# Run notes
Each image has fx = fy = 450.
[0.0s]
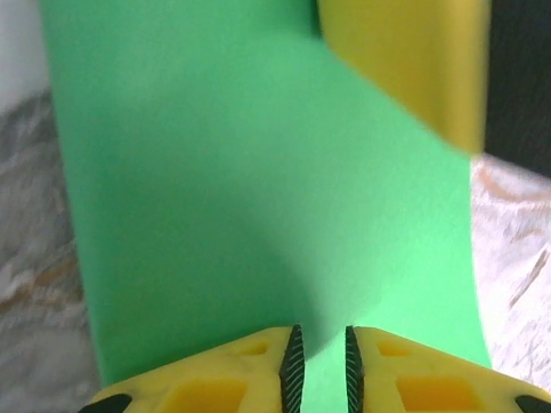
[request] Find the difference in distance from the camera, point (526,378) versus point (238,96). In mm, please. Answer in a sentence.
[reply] Relative to point (238,96), point (526,378) is further back by 78mm.
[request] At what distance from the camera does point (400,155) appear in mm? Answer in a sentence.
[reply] The z-distance from the camera to point (400,155) is 99mm.
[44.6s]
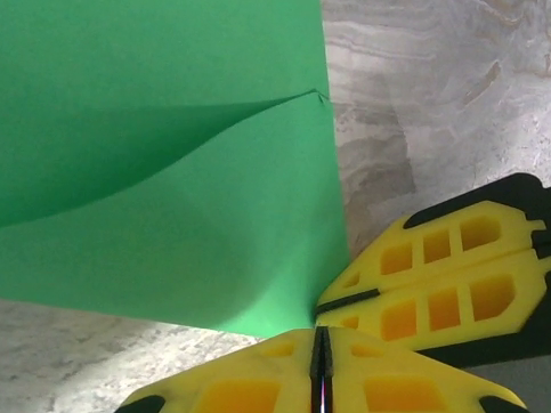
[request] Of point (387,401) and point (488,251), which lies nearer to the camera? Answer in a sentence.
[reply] Of point (387,401) and point (488,251), the camera is closer to point (387,401).
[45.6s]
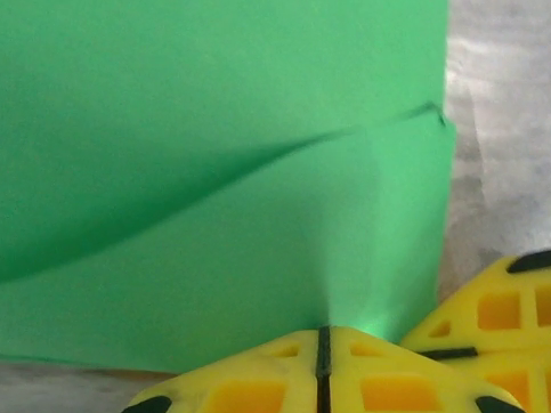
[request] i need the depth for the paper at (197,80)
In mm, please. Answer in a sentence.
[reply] The camera is separated from the paper at (197,80) by 59mm.
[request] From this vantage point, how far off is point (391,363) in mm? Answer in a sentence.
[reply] Seen from the camera, point (391,363) lies at a depth of 72mm.
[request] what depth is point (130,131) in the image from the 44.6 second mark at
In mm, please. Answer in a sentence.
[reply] The depth of point (130,131) in the image from the 44.6 second mark is 84mm.
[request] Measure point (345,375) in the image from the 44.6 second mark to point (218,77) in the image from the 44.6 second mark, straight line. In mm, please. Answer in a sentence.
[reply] The estimated distance from point (218,77) in the image from the 44.6 second mark to point (345,375) in the image from the 44.6 second mark is 62mm.
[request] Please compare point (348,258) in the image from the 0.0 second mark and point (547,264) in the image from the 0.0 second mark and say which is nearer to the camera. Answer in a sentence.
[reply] Of point (348,258) in the image from the 0.0 second mark and point (547,264) in the image from the 0.0 second mark, the one in front from the camera's view is point (348,258) in the image from the 0.0 second mark.
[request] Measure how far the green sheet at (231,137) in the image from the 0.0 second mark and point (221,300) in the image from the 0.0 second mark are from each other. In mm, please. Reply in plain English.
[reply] Straight-line distance, the green sheet at (231,137) in the image from the 0.0 second mark to point (221,300) in the image from the 0.0 second mark: 30mm.
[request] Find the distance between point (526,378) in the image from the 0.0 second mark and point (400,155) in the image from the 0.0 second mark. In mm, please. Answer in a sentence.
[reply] Measured point to point, point (526,378) in the image from the 0.0 second mark and point (400,155) in the image from the 0.0 second mark are 110mm apart.
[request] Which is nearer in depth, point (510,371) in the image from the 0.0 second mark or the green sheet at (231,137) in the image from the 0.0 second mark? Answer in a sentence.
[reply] Of point (510,371) in the image from the 0.0 second mark and the green sheet at (231,137) in the image from the 0.0 second mark, the camera is closer to the green sheet at (231,137) in the image from the 0.0 second mark.
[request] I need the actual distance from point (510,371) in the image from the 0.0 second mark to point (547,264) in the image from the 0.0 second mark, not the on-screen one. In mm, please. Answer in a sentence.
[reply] Point (510,371) in the image from the 0.0 second mark and point (547,264) in the image from the 0.0 second mark are 38mm apart.
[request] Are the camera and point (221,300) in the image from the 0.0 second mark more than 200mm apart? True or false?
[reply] false
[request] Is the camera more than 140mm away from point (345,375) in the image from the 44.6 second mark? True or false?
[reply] false
